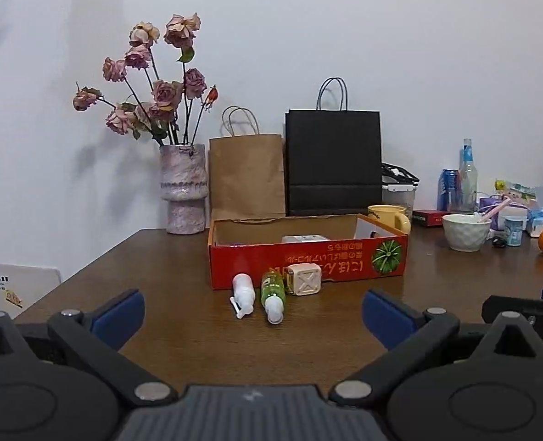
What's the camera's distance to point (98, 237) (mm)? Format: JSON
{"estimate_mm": 988}
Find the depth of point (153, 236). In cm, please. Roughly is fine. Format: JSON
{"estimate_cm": 87}
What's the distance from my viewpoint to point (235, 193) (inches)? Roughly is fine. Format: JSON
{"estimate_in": 36}
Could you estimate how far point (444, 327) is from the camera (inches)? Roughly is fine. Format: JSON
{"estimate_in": 3}
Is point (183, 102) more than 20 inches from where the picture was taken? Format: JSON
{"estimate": true}
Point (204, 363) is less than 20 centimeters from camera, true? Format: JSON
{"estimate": false}
